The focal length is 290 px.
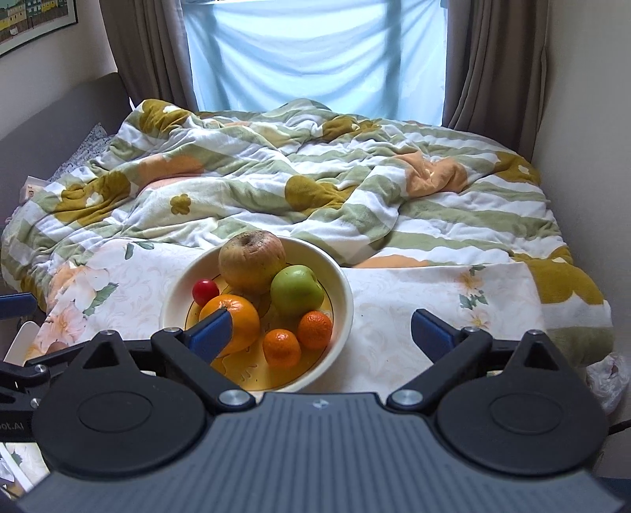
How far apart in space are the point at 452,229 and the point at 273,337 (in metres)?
0.559

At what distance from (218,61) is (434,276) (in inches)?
59.67

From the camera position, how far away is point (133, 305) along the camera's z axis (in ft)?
1.024

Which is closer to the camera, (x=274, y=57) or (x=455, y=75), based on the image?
(x=455, y=75)

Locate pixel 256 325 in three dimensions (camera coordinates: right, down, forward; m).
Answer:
(-0.056, 0.075, 0.255)

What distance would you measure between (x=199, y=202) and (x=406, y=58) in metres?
1.092

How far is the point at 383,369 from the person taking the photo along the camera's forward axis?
9.87 inches

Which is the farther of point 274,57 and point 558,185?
point 274,57

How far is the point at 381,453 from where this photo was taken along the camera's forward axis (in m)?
0.041

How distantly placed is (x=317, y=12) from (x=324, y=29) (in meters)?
0.094

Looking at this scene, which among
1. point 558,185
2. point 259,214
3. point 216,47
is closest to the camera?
point 259,214

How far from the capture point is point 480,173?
784 mm

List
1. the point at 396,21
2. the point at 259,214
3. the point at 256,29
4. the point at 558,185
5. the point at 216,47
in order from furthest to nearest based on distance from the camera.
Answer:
the point at 216,47
the point at 256,29
the point at 396,21
the point at 558,185
the point at 259,214

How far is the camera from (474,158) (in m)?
0.814

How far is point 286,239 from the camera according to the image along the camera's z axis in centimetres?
33.4

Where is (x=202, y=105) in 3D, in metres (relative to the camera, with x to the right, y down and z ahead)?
(-0.648, -0.763, 1.416)

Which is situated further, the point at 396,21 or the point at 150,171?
the point at 396,21

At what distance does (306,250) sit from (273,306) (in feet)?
0.233

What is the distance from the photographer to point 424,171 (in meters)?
0.766

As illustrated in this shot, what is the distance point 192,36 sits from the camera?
1.155 m

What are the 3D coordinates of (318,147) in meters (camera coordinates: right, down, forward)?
(-0.001, -0.324, 0.973)

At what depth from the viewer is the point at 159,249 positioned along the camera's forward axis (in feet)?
1.283

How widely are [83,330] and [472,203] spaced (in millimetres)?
859
